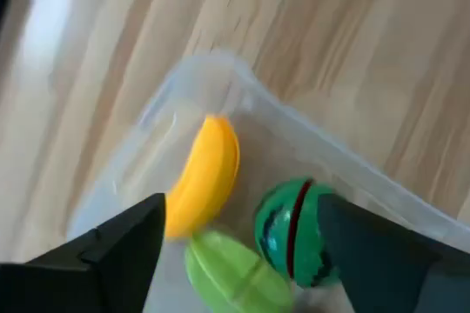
Lateral shift needed to align the end effector with the dark green striped ball at (295,234)?
1: 1 inch left
2: 1 inch right
2: 1 inch right
Along the tool's pointing axis, how far past the tip is the dark green striped ball at (295,234)? Roughly is fine.
1 inch
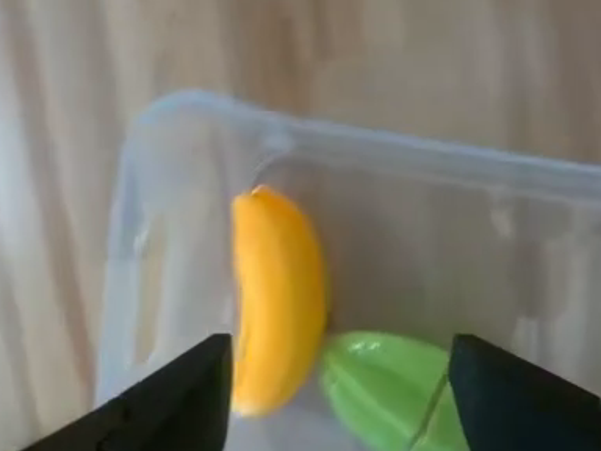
Along the tool's pointing axis, how far past the tip is the yellow banana at (277,299)? Roughly is fine.
3 inches
